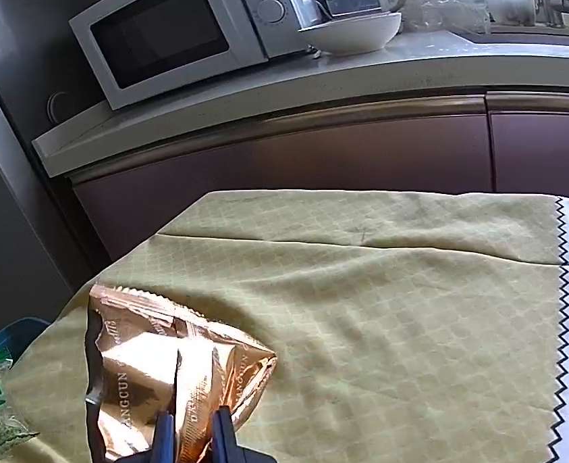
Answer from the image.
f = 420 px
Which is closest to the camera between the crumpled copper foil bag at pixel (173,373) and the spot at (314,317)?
crumpled copper foil bag at pixel (173,373)
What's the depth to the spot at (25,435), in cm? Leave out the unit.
13.7
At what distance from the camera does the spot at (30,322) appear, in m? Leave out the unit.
0.440
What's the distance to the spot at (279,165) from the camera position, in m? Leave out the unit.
0.606
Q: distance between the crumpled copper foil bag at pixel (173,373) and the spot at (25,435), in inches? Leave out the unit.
3.3
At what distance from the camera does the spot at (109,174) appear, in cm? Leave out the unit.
68.2
